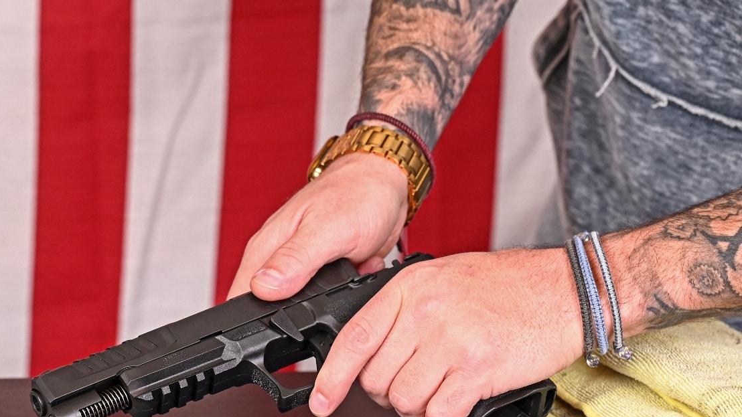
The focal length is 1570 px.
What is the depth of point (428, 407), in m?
0.695
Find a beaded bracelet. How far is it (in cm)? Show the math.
Pixel: (612, 299)
Edges: (594, 231), (625, 358)
Size in pixels = sqrt((625 - 594)**2 + (358 - 231)**2) = 131 px
True size ~ 5.8 cm
Distance from the camera = focal length * true size / size in pixels = 1570 * 5.8 / 131 = 69.5 cm
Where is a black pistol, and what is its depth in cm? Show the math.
Pixel: (243, 358)
Edges: (33, 381), (547, 381)
Size in pixels = 547 - 33 = 514 px
True size ~ 22.4 cm
Distance from the camera = focal length * true size / size in pixels = 1570 * 22.4 / 514 = 68.4 cm
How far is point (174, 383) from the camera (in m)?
0.664
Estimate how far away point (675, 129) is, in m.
0.838
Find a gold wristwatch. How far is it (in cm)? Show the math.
Pixel: (383, 148)
Edges: (326, 140), (432, 175)
Size in pixels = sqrt((432 - 326)**2 + (175 - 140)**2) = 112 px
True size ~ 5.8 cm
Distance from the camera = focal length * true size / size in pixels = 1570 * 5.8 / 112 = 81.3 cm
